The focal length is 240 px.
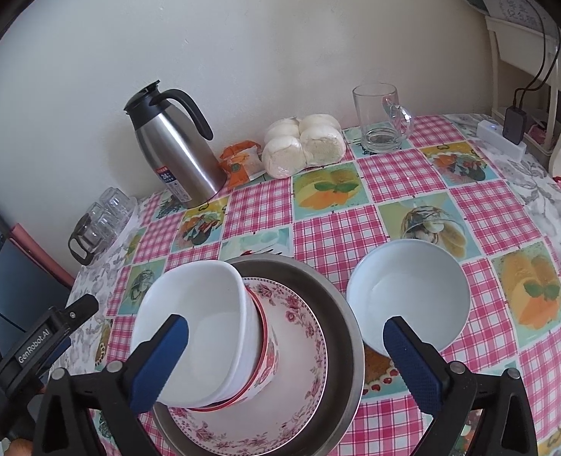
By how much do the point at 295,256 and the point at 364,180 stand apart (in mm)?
166

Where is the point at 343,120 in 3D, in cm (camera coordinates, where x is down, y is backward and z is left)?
(-25.9, -50.8, -14.8)

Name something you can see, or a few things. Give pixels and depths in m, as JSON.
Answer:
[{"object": "tablecloth", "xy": [394, 177], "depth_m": 0.334}]

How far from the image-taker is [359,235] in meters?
0.293

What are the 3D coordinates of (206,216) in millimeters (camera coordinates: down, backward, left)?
(-25, -447, 145)

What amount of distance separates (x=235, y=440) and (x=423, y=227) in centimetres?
31.9

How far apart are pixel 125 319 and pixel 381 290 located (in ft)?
1.399

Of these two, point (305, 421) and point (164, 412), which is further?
point (164, 412)

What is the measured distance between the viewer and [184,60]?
0.398 m

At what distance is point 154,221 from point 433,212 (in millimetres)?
581

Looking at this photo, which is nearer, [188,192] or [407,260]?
[407,260]

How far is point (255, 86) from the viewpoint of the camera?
45.6cm

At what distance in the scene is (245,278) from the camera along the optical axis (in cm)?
23.9

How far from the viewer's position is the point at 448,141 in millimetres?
349

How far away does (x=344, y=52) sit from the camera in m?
0.388

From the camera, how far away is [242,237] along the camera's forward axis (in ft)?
1.206

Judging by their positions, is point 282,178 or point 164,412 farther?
point 282,178

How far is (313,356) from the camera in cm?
17.6
